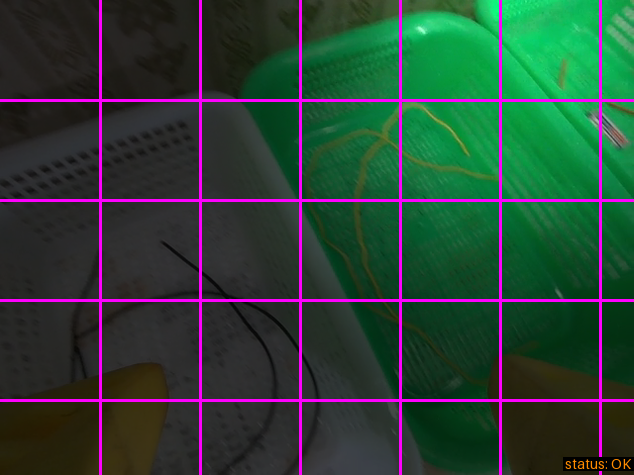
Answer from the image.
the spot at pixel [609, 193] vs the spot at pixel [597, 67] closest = The spot at pixel [609, 193]
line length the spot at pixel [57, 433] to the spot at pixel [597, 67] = 25.4 inches
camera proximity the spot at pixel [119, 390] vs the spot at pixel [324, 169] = The spot at pixel [119, 390]
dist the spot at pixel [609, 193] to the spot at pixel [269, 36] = 13.5 inches
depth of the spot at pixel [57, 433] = 2.5 inches
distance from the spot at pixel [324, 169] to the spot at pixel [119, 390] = 14.2 inches
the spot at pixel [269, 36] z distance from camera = 15.2 inches
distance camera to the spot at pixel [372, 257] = 15.2 inches
